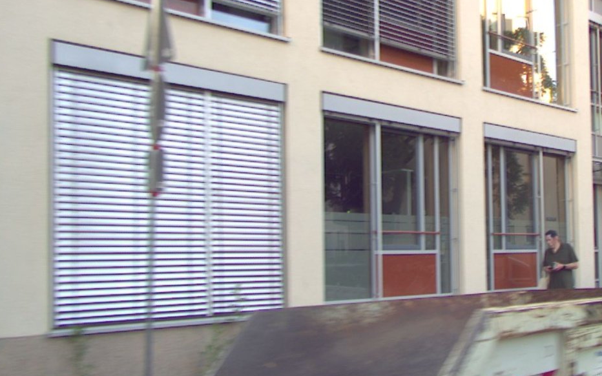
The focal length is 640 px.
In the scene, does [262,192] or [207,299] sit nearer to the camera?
[207,299]

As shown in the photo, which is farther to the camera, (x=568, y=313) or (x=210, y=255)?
(x=210, y=255)

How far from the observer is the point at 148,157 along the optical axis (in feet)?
22.6

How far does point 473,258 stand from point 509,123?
2291 mm

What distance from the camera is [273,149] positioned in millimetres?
7754

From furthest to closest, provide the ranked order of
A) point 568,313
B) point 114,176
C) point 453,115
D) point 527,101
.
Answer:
point 527,101 → point 453,115 → point 114,176 → point 568,313

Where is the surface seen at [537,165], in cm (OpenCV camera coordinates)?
(409, -38, 1078)

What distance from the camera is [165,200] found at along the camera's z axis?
695cm

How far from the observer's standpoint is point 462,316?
504 centimetres

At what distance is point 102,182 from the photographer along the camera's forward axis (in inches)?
261

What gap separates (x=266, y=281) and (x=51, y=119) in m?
2.79

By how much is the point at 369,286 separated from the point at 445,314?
12.2 ft

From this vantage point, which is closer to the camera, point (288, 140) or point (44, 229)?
point (44, 229)

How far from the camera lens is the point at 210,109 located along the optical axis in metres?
7.36

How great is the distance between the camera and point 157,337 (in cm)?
670

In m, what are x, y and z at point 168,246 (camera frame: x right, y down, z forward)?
(-1.39, 0.60, 6.94)

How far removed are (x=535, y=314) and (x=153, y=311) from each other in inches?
149

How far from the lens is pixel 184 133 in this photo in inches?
281

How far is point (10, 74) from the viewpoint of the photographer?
6.18m

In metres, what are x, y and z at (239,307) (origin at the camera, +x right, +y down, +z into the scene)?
(-0.69, 1.33, 7.42)

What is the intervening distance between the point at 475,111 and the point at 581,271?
3.81 metres

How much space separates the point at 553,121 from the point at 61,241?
26.8ft

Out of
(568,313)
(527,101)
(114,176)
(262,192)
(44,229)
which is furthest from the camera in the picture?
(527,101)
